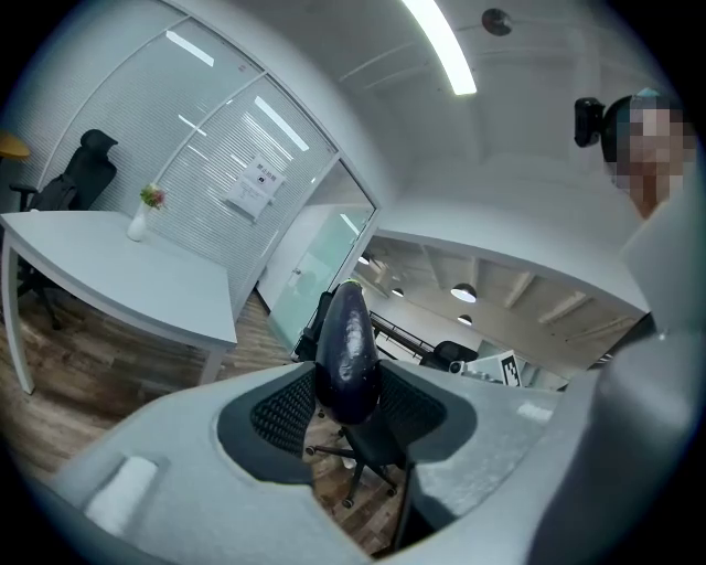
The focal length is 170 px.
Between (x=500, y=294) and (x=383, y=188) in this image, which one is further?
(x=500, y=294)

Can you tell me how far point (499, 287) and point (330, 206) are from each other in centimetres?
564.6

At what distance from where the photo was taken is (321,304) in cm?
175.9

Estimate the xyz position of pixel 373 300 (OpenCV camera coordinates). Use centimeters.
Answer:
(97.5, 91.1, 758.6)

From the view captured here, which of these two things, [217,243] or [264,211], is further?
[264,211]

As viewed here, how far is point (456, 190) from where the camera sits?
1.862 m

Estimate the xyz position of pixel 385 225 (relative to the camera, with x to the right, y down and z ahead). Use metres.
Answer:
(0.478, -0.797, 2.299)

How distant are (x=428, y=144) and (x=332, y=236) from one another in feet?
7.097

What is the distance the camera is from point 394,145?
6.775 feet

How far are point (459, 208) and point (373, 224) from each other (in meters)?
1.167

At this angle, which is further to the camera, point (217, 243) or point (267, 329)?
point (267, 329)

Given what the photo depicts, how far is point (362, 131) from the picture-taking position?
1.666 metres

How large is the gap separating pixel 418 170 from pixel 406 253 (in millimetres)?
3334

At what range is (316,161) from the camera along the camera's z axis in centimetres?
146.7

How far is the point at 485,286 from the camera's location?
485.3 centimetres

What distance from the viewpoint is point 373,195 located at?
2136mm

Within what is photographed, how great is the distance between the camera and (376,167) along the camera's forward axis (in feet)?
6.557

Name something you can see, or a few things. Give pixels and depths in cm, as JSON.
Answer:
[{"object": "eggplant", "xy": [345, 349], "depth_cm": 9.9}]
